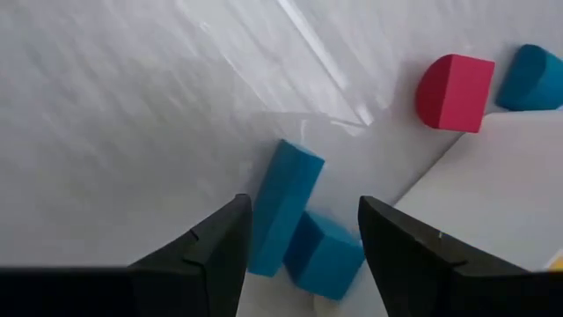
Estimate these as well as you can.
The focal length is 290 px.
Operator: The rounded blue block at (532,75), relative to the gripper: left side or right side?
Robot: right
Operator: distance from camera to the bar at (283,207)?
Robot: 0.133 m
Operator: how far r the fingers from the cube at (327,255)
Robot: 0.046 m
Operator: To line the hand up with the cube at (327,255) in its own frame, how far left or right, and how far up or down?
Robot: right: 0.014 m, down: 0.039 m
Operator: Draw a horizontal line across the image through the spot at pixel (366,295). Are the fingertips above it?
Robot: yes
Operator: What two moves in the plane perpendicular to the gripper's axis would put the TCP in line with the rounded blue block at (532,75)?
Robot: right: 0.139 m, up: 0.043 m
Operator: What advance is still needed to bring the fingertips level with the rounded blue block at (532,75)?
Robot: 0.078 m
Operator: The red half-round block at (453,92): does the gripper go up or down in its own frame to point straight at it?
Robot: up
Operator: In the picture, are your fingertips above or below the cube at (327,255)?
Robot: above
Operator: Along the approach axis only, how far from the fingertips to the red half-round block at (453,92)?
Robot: 0.054 m
